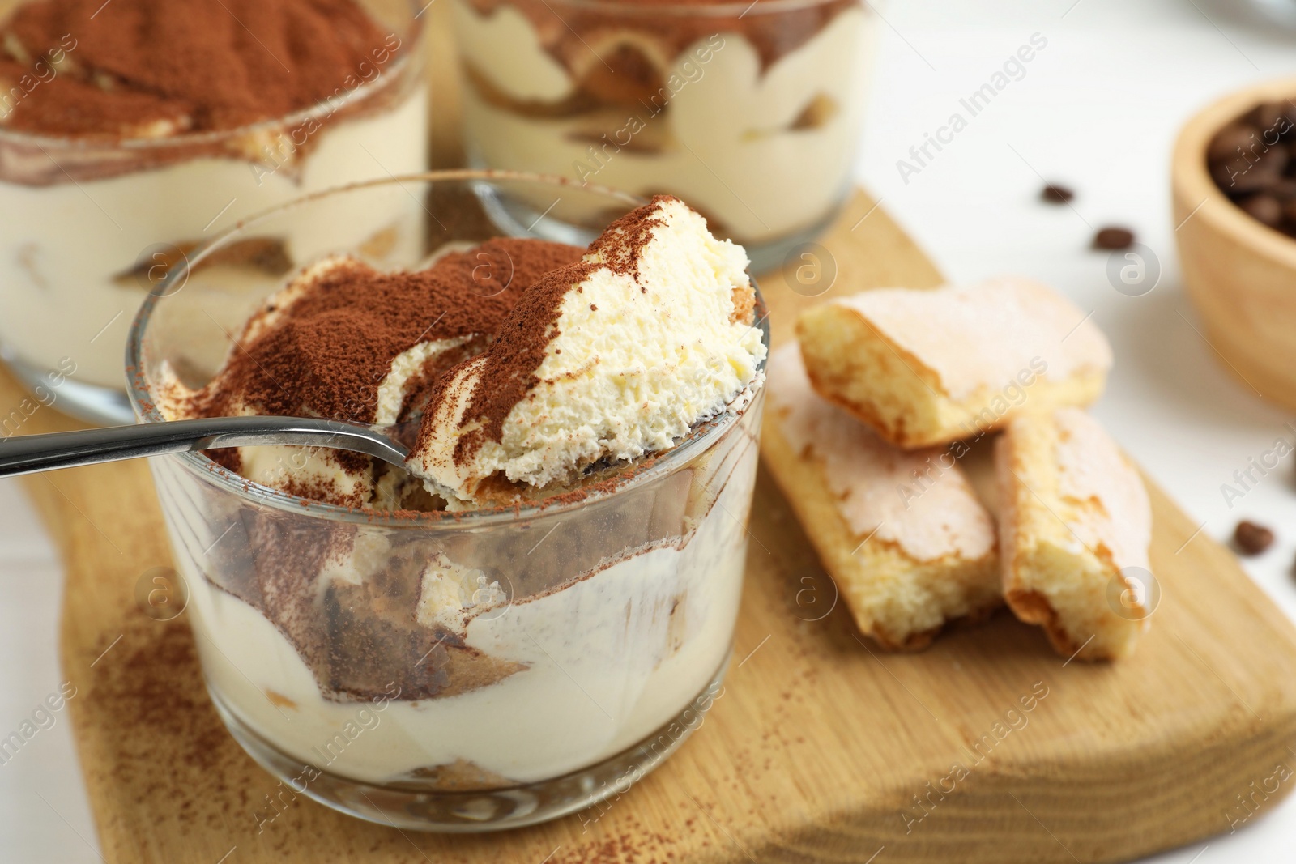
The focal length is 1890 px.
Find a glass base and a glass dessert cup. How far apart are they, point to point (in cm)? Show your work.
Glass base: pixel (476, 803), depth ~ 28.0 cm
Glass dessert cup: pixel (531, 580), depth ~ 25.2 cm
Offset in the image plane ~ 3.7 cm
Depth offset = 28.0 - 25.2 = 2.8 cm
Straight-line distance = sqrt(offset in the image plane**2 + depth offset**2) = sqrt(3.7**2 + 2.8**2) = 4.6 cm
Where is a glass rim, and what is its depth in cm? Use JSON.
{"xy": [406, 516], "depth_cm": 24.6}
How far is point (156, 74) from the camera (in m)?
0.36
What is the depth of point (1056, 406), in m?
0.35
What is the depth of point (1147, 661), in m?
0.32
